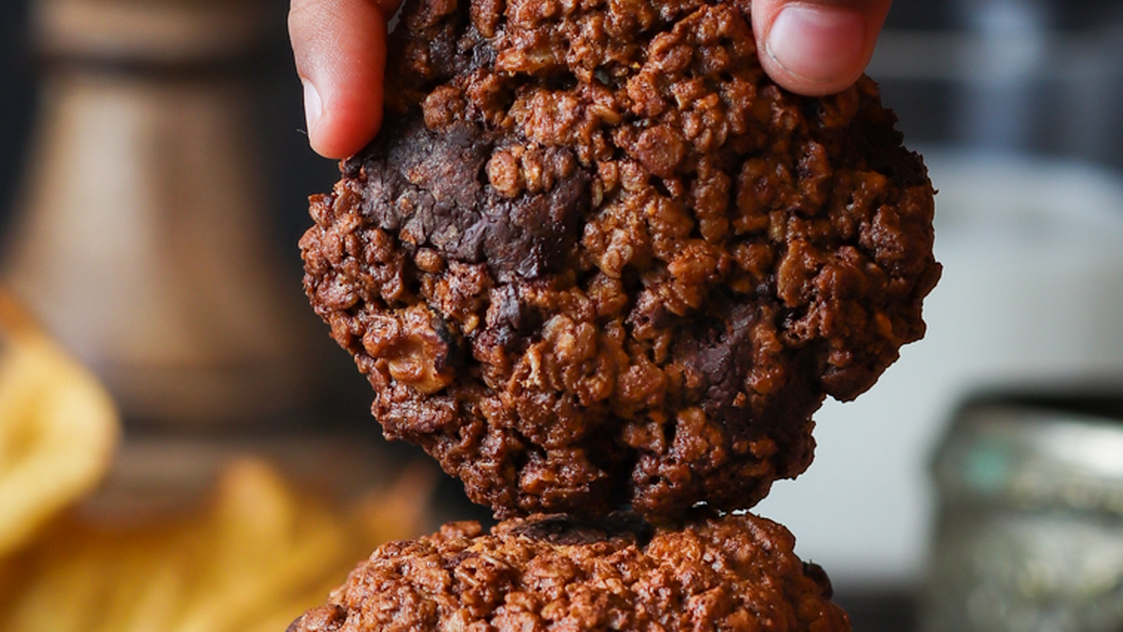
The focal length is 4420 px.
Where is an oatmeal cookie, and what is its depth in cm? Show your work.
Location: (617, 236)
Opposite edges: (344, 165), (920, 325)
Size in the image = sqrt((920 - 344)^2 + (325 - 165)^2) = 598 px
Real size ≈ 7.3 cm
Depth = focal length * real size / size in the image = 4420 * 7.3 / 598 = 54.0 cm
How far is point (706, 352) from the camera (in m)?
0.54
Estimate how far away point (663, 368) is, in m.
0.54
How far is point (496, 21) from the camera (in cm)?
54.7
